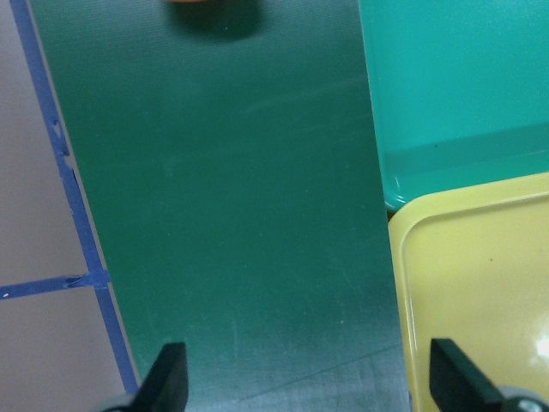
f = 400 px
Alignment to the yellow tray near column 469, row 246, two components please: lateral and vertical. (Unit: mm)
127 millimetres to the right, then 14 millimetres up
What depth does the camera see the yellow tray at? (Unit: mm)
approximately 287 millimetres
